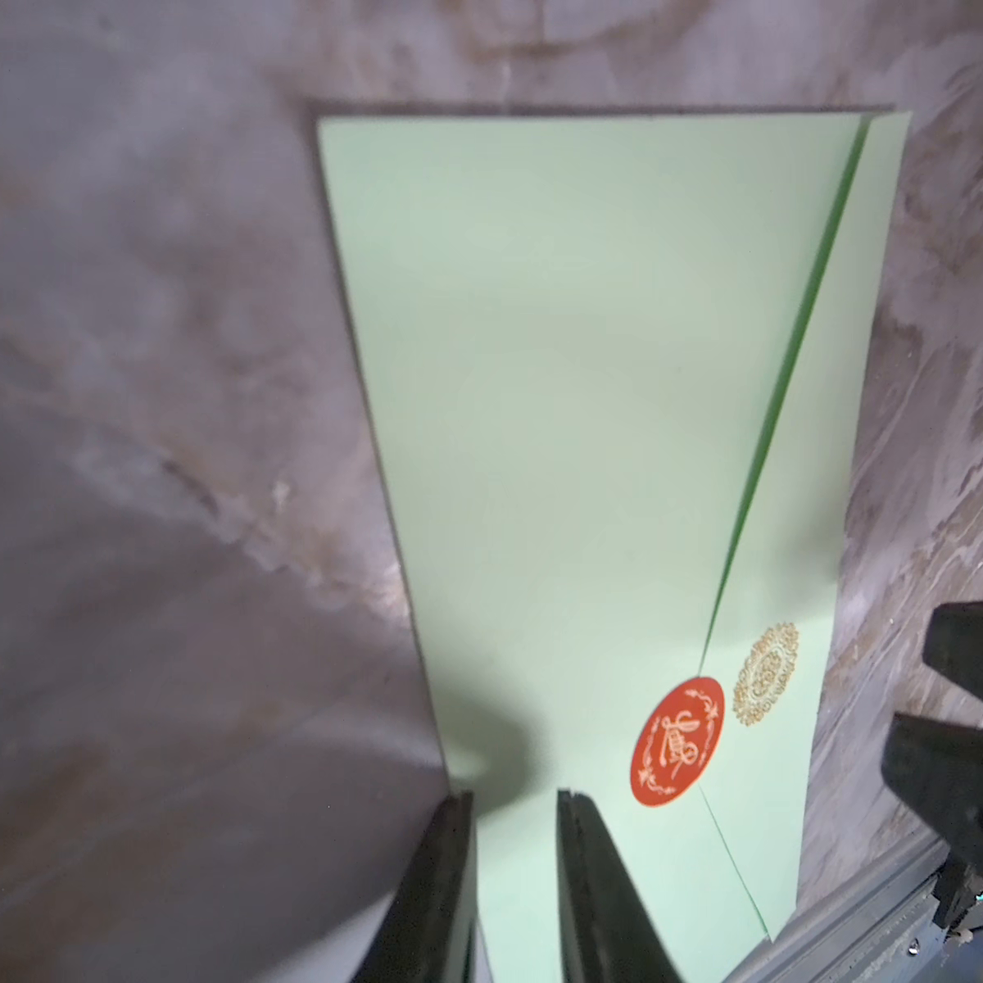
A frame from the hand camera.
Comparing the red seal at pixel (677, 742) with the gold seal at pixel (770, 663), the object closer to the gripper's fingertips is the red seal.
Moving the light green envelope at pixel (590, 274) over to the gold seal at pixel (770, 663) requires a horizontal shift in the frame to the right.
the light green envelope at pixel (590, 274) is the destination; in depth from the camera, the red seal at pixel (677, 742) goes closer
The gold seal at pixel (770, 663) is the target; the vertical direction the light green envelope at pixel (590, 274) needs to travel in the image is down.
